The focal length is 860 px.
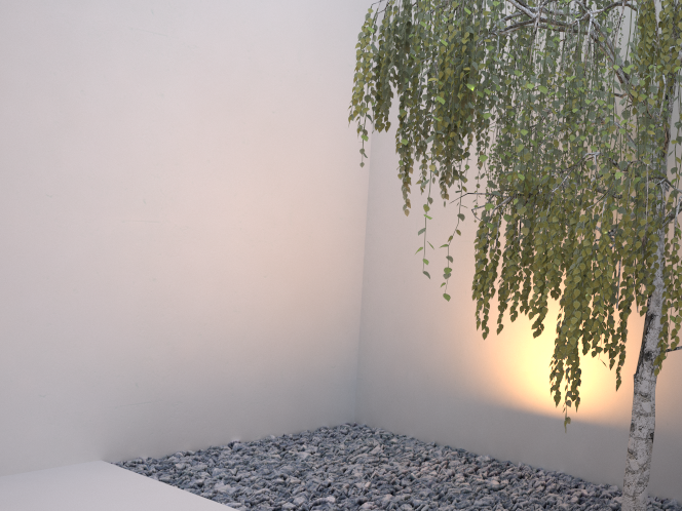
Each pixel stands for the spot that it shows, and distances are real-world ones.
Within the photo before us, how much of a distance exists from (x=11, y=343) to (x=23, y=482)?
59 centimetres

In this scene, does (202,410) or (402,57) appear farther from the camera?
(202,410)

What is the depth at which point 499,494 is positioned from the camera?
3.94 meters

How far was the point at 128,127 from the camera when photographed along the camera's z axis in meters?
4.55

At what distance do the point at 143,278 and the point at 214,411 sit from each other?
80cm

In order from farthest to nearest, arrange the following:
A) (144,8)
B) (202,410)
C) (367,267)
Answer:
(367,267) > (202,410) > (144,8)

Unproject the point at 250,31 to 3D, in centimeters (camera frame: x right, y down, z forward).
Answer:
(-45, -114, 490)

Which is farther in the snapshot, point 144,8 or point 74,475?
point 144,8

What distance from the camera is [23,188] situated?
4287 millimetres

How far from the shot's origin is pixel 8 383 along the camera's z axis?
169 inches

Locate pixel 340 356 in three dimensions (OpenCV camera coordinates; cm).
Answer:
(1, 60, 539)

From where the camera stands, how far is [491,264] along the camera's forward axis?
277cm

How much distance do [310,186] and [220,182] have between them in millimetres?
542

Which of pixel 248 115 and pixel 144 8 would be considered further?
pixel 248 115

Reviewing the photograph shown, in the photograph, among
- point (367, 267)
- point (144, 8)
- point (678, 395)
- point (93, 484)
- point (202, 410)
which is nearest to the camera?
point (678, 395)

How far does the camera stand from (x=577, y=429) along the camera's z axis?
418 centimetres

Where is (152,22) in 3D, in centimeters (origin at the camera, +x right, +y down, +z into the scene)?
(-84, -107, 459)

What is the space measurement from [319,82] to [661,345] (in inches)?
128

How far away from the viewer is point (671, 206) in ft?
7.98

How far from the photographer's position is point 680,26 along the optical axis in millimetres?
2420

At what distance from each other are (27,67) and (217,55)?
0.87 meters

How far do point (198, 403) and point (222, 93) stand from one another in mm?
1575

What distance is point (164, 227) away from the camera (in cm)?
468
